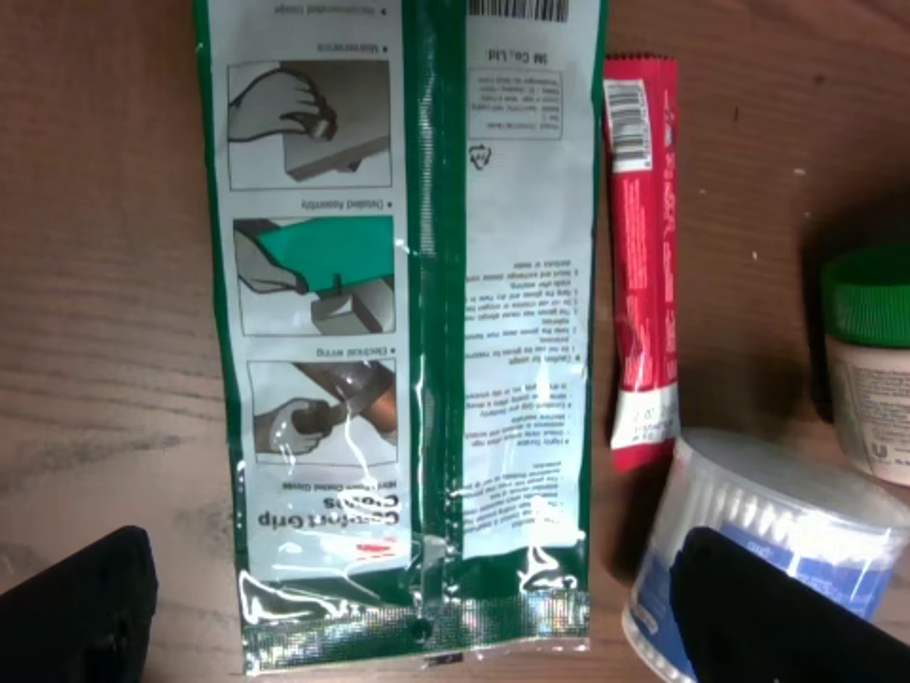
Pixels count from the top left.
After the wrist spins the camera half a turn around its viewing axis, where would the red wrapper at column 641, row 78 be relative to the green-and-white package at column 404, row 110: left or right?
left

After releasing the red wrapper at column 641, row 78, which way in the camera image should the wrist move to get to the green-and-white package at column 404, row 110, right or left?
left

